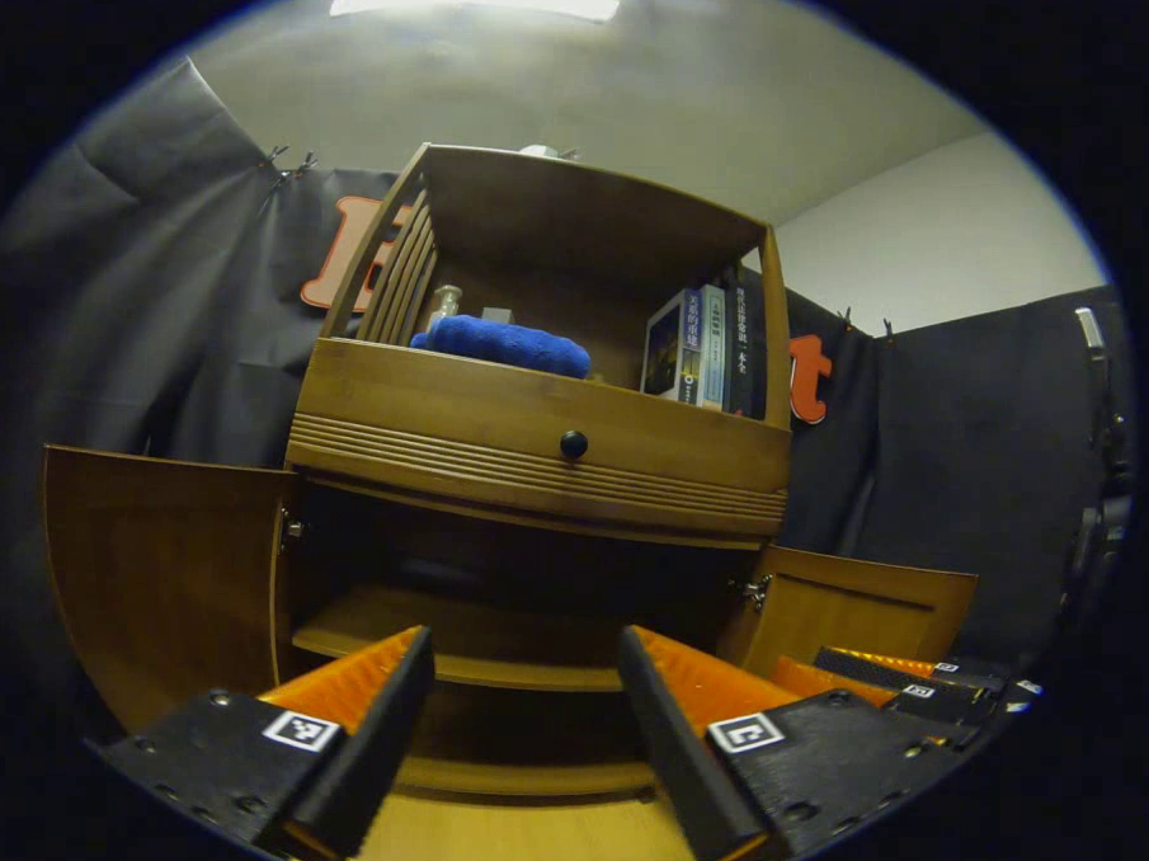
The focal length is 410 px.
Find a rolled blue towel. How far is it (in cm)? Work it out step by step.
Pixel: (502, 344)
Opposite edges: (428, 329), (591, 359)
Size in the image = √((591 - 428)² + (359 - 329)²) = 166 px
Real size ≈ 17.1 cm
Distance = focal length · real size / size in the image = 410 · 17.1 / 166 = 42.2 cm
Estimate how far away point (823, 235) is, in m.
1.182
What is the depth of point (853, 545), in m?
0.828
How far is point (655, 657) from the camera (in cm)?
11.4
